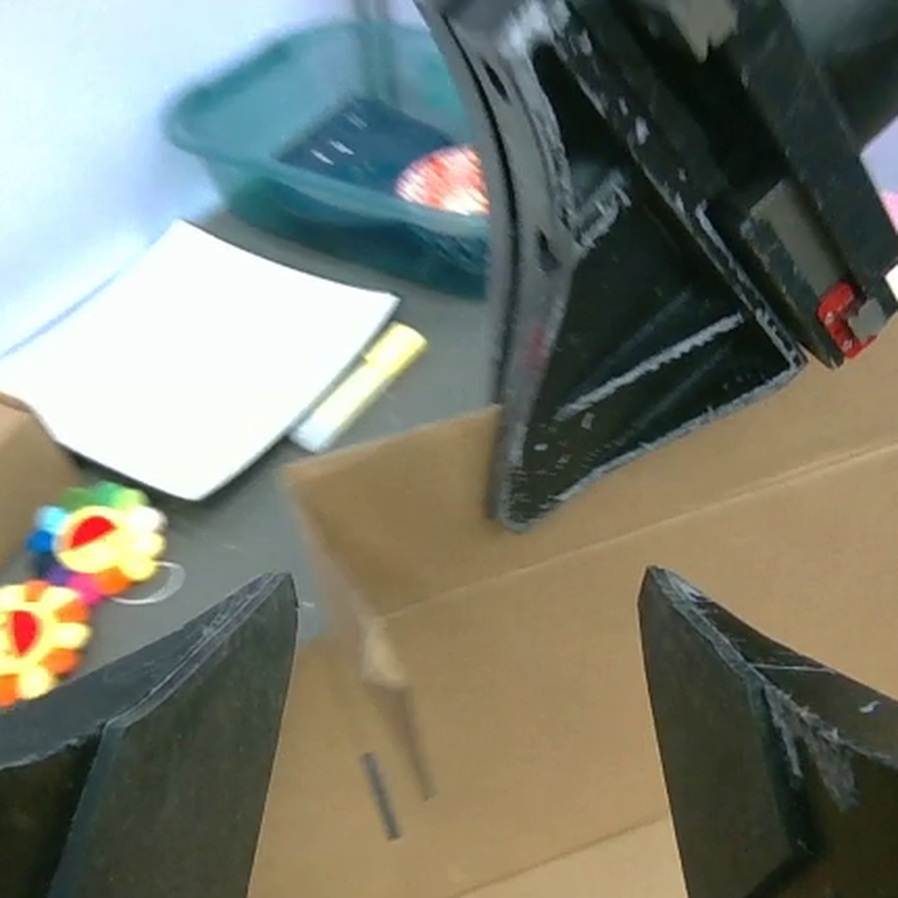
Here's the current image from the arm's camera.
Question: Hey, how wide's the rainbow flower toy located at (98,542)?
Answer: Around 7.0 centimeters

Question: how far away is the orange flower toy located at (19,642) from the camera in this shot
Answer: Around 41.1 centimeters

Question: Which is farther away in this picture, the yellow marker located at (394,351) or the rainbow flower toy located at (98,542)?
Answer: The yellow marker

